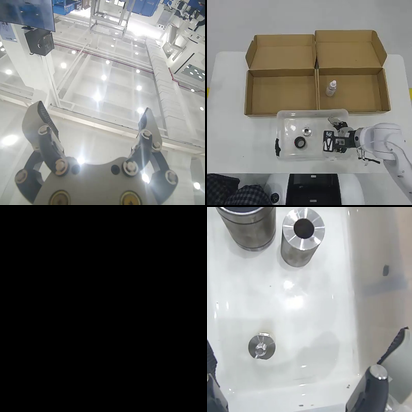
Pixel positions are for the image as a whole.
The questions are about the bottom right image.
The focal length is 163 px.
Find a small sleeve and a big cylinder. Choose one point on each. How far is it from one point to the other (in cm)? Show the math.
Small sleeve: pixel (302, 239), depth ≈ 14.1 cm
Big cylinder: pixel (248, 216), depth ≈ 12.2 cm
Difference in the image plane ≈ 4.3 cm
Depth difference = 14.1 - 12.2 = 1.9 cm
Distance = sqrt(difference in the image plane^2 + depth difference^2) = sqrt(4.3^2 + 1.9^2) = 4.7 cm
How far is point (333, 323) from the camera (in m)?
0.200
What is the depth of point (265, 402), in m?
0.197
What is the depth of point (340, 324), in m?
0.201
